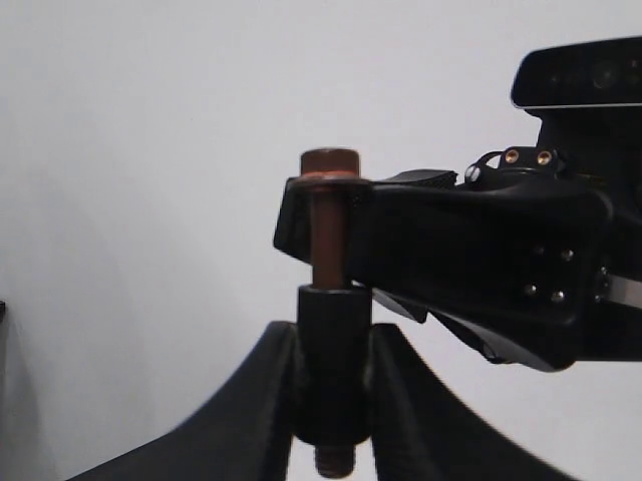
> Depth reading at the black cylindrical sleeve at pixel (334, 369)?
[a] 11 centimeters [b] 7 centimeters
a
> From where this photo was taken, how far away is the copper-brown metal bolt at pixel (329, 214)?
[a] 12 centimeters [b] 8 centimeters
a
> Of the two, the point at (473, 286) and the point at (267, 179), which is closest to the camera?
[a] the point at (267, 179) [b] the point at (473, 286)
b
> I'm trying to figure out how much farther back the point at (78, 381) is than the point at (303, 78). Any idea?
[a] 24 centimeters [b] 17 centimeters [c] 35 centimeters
c
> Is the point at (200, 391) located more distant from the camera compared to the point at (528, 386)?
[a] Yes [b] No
a
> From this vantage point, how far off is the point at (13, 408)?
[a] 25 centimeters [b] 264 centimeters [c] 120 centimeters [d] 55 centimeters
c
